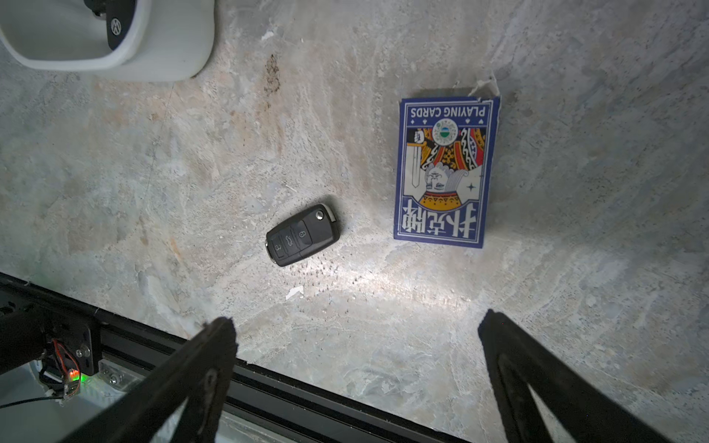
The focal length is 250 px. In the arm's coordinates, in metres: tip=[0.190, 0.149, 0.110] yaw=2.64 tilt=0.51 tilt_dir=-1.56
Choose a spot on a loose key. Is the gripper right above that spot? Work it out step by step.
Loose key: pixel (303, 235)
Spot straight below the gripper: (394, 283)
Error right in the image ≈ -0.073 m
Error up in the image ≈ 0.037 m
Image right, in the arm's axes = (cos(yaw), sin(yaw)) = (cos(2.64), sin(2.64)) = (-0.877, 0.481)
Image up, in the arm's axes = (-sin(yaw), cos(yaw)) = (-0.481, -0.877)
Move = error right * image right + error up * image up = -0.073 * (-0.877, 0.481) + 0.037 * (-0.481, -0.877) = (0.046, -0.068) m
Target = tip + move = (0.190, 0.149) + (0.046, -0.068) = (0.236, 0.081) m
Distance to move = sqrt(0.046^2 + (-0.068)^2) = 0.082 m
Lined up (within 0.02 m)? 0.082 >= 0.02, so no
